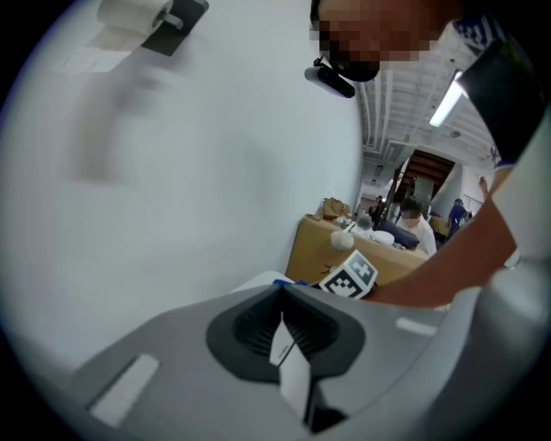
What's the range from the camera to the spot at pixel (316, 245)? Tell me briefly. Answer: 727 mm or so.
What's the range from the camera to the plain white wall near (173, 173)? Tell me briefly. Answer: 227 mm or so.
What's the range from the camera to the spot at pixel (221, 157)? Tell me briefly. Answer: 306 mm or so.
